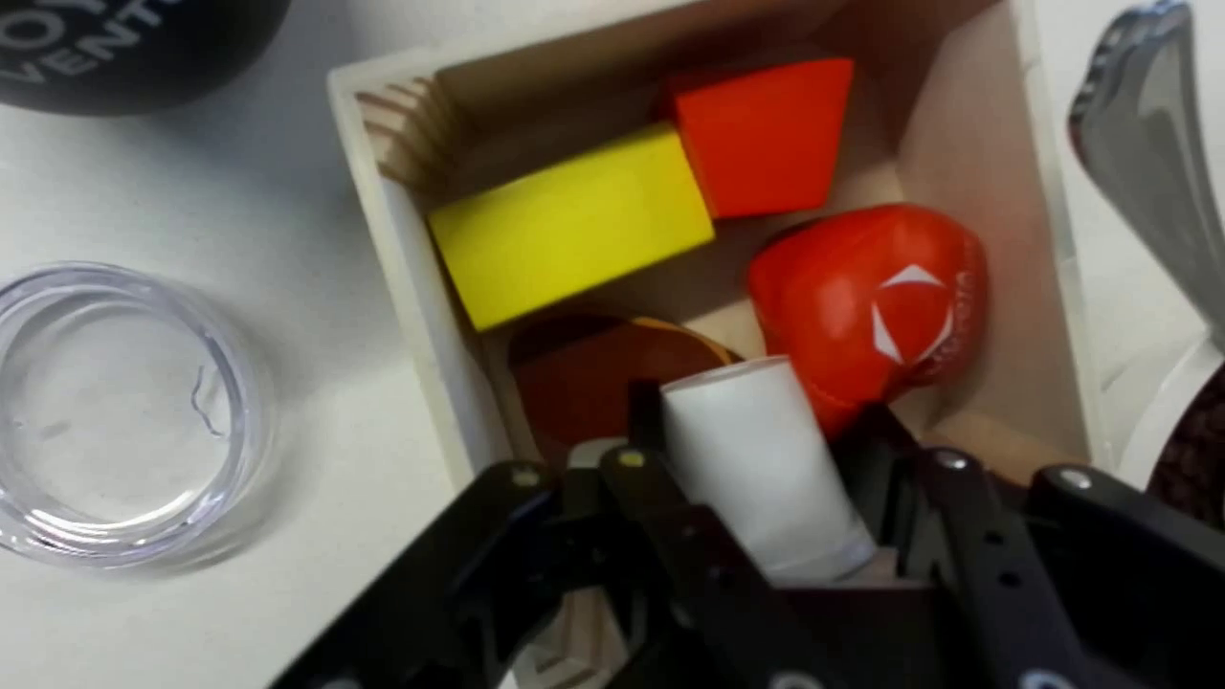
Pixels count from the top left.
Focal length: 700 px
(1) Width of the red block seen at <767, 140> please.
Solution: Approx. 38 mm.
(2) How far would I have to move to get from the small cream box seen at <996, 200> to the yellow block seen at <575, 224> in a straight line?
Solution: Approx. 98 mm.
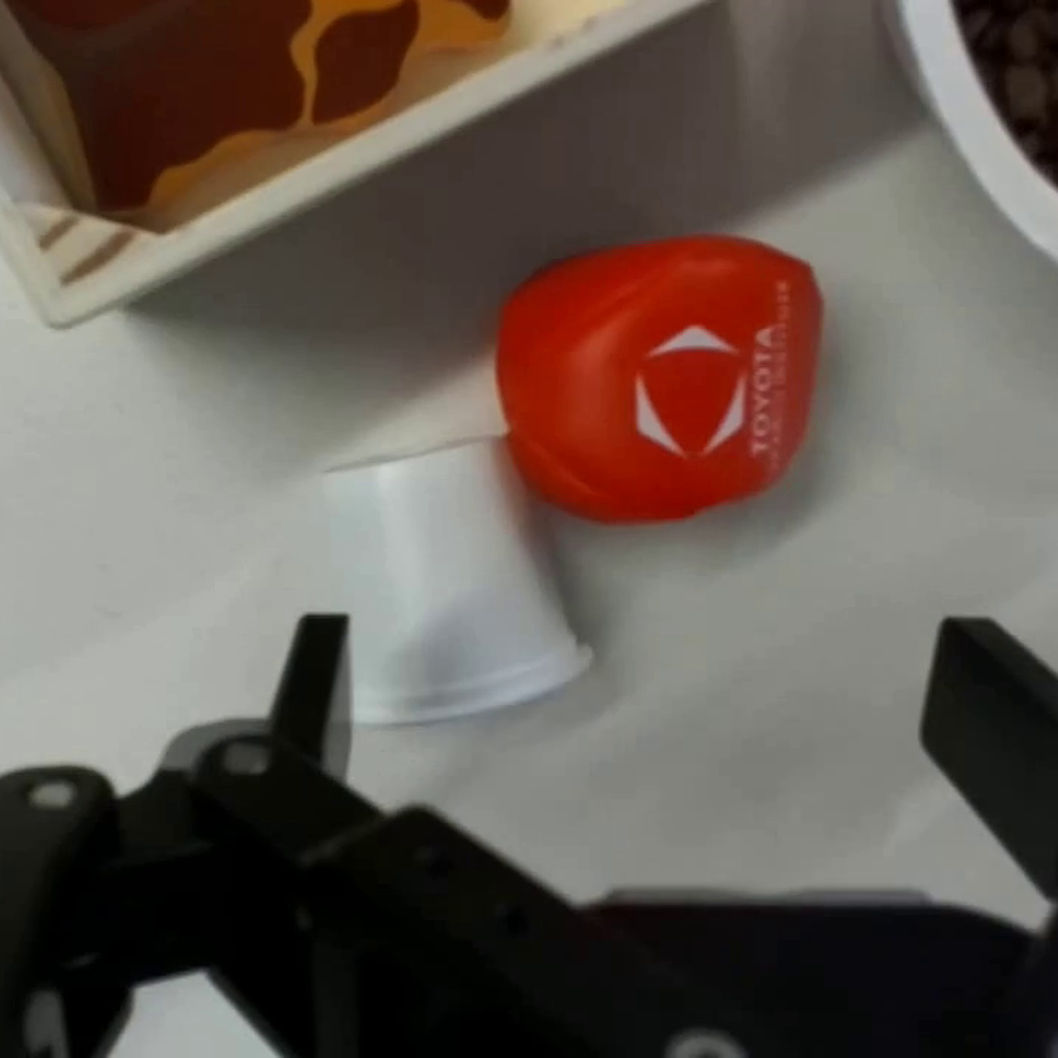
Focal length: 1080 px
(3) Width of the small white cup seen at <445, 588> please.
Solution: Approx. 42 mm.
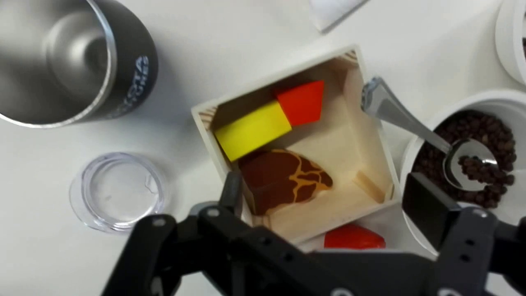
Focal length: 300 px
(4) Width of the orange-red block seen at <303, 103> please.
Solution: Approx. 33 mm.
